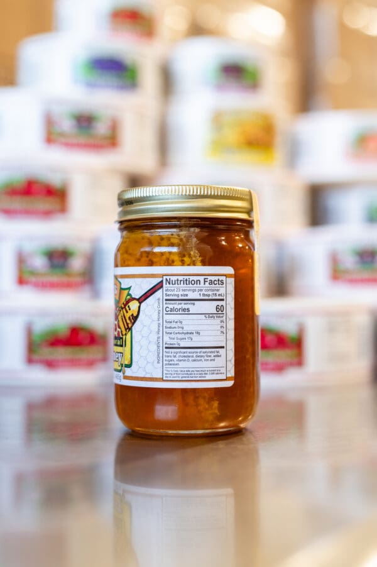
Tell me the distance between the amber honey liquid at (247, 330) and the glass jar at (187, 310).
4.3 cm.
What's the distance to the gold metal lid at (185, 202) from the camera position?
56.5 cm.
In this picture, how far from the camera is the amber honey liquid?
58.7 cm.
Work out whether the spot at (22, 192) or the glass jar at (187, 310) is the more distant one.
The spot at (22, 192).
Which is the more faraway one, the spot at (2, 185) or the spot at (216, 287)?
The spot at (2, 185).
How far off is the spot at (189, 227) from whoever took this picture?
56.8 cm.
